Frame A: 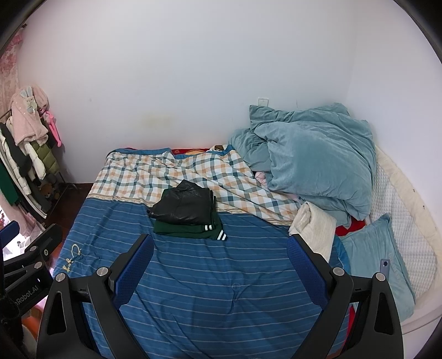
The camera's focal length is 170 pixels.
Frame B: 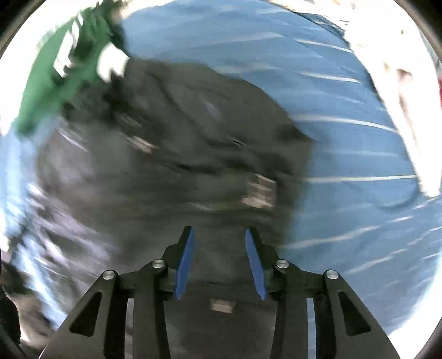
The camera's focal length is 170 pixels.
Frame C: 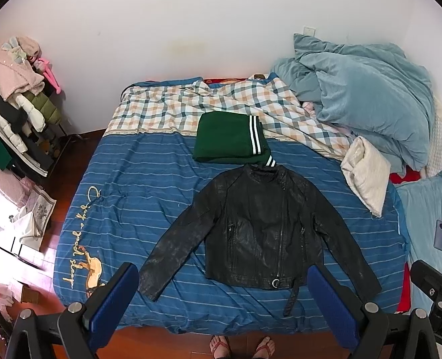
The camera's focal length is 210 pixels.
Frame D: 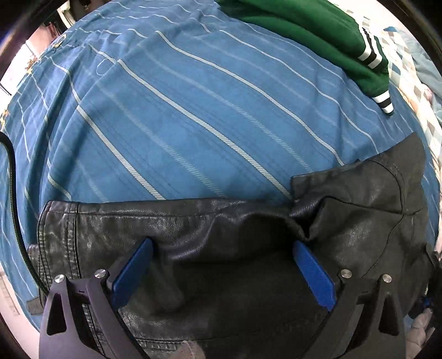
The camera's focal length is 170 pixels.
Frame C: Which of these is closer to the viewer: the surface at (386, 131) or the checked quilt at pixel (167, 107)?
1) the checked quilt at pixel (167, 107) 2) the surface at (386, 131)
2
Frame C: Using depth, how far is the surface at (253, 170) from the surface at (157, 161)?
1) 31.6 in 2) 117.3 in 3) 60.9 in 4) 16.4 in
4
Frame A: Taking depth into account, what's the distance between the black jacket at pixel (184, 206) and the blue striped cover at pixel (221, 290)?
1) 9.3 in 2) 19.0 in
2
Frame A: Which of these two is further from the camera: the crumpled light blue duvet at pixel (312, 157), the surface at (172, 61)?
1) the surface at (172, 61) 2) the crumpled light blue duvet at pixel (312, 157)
1
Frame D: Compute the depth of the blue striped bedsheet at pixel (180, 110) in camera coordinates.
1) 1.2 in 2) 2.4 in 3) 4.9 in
3
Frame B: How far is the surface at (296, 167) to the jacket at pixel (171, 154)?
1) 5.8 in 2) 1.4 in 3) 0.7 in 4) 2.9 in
1
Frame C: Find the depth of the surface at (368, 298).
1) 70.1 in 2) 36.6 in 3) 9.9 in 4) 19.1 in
4
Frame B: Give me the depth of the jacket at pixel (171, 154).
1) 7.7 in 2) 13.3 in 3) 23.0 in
1
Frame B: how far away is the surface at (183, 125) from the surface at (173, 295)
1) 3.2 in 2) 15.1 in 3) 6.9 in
3
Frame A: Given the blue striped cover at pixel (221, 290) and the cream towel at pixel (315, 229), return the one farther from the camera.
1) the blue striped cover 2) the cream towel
2
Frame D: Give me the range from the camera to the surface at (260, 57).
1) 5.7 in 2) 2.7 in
1
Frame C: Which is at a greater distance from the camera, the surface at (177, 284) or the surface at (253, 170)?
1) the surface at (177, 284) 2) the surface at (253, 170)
2
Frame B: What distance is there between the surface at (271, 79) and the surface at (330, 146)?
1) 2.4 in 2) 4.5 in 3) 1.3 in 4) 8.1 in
2
